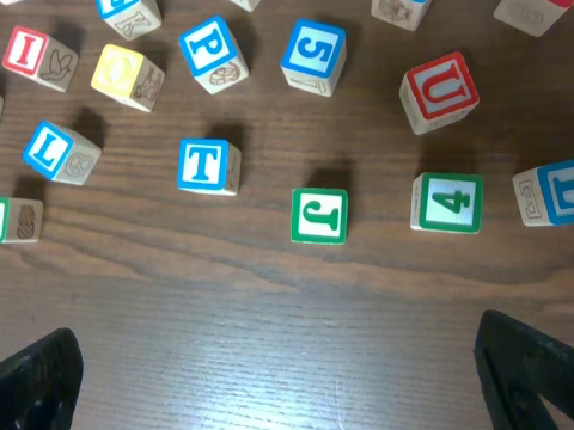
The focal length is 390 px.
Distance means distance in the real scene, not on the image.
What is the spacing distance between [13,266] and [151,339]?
12.3cm

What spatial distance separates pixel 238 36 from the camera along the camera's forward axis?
25.8 cm

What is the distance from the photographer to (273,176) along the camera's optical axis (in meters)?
0.250

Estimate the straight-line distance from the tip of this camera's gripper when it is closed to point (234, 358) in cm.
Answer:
16.8

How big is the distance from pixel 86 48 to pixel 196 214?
0.498ft

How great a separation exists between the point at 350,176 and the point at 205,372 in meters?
0.158

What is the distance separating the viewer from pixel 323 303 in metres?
0.242

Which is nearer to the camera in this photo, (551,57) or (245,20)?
(551,57)

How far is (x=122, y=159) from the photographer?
10.55 inches

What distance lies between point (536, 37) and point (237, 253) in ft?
0.720

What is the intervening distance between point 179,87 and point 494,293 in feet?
0.776

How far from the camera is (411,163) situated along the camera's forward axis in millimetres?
237

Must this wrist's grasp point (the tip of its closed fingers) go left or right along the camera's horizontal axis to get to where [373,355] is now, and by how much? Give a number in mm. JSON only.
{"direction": "right", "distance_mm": 57}

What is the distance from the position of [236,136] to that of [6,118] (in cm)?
18.6

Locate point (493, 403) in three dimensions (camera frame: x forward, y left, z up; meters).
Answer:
(0.091, -0.047, -0.043)

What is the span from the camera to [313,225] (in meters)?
0.214

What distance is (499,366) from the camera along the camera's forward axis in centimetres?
8.8

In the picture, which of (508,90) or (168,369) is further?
(168,369)

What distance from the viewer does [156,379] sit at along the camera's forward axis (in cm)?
25.7

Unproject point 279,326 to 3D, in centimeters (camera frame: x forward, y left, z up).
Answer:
(24.6, 0.5, -7.1)

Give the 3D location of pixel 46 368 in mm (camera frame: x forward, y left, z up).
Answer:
(78, 50, -32)

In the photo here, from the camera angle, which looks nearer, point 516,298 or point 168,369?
point 516,298

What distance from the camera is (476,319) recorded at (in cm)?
22.8

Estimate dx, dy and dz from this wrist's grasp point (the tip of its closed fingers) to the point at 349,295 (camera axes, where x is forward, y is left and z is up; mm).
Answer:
(145, -43, -15)

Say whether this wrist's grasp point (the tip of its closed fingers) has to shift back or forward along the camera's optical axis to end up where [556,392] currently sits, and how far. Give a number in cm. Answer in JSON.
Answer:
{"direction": "back", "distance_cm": 2.4}
